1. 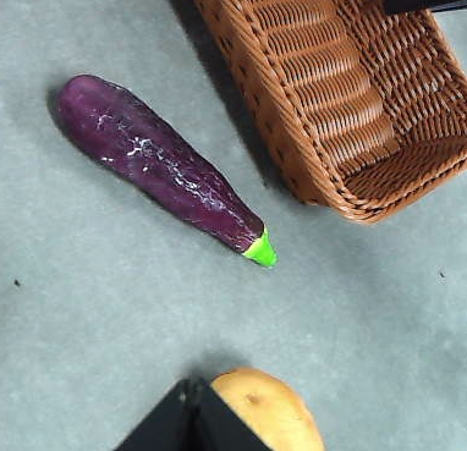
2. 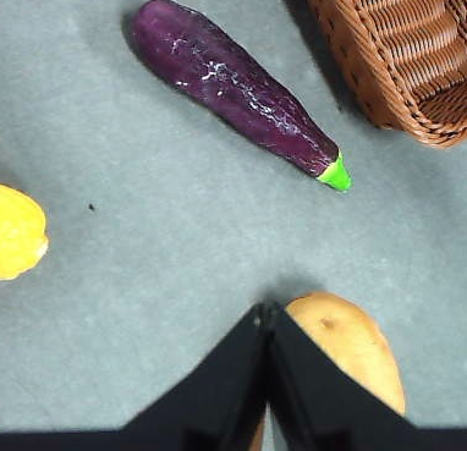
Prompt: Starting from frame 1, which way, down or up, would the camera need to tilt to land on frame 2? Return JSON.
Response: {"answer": "down"}

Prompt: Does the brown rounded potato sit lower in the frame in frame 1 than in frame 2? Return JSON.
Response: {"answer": "yes"}

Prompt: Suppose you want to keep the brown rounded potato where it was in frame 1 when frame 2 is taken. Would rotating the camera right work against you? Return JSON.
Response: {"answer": "no"}

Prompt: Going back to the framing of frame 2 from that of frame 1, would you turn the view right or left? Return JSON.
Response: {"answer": "left"}

